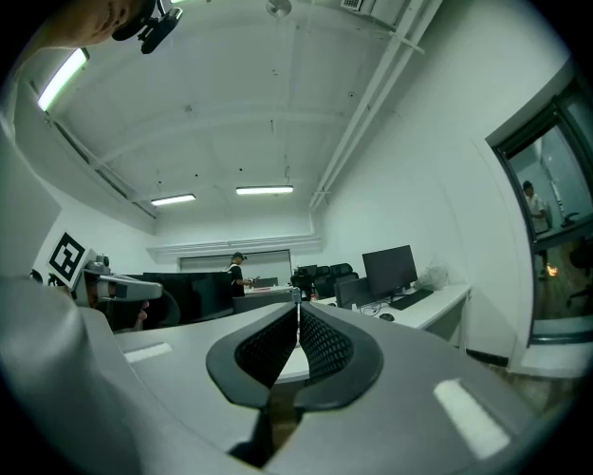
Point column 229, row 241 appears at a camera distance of 12 ft.
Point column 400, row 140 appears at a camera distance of 4 ft.
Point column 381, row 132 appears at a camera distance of 5 ft.
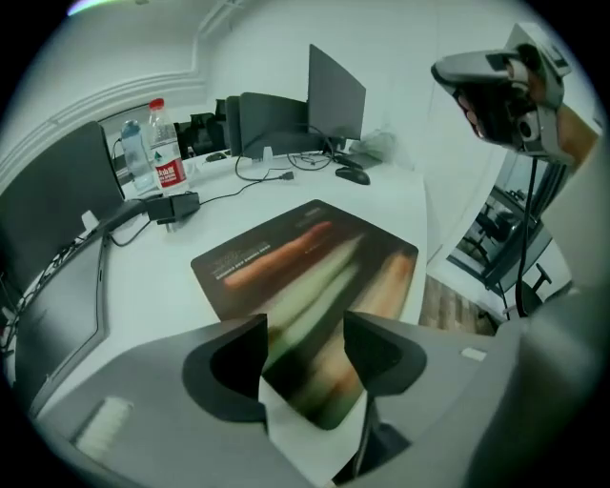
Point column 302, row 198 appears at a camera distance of 1 ft.
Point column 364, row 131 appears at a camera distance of 3 ft.
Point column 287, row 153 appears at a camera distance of 2 ft.
